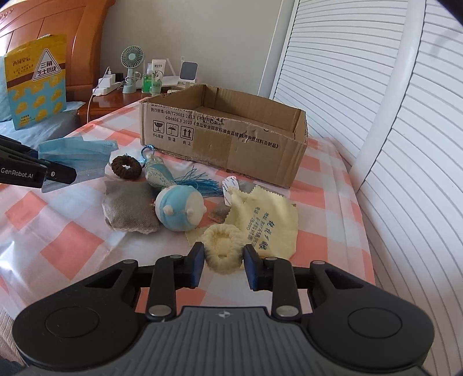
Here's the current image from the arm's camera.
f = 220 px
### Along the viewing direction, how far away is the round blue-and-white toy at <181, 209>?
It's 19.2 centimetres away.

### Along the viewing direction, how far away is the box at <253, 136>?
It's 27.5 centimetres away.

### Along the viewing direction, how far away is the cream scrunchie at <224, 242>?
It's 13.5 centimetres away.

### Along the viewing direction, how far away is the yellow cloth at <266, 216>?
It's 24.2 centimetres away.

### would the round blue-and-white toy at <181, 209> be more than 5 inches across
no

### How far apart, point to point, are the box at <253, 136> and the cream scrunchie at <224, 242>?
approx 18.1 centimetres

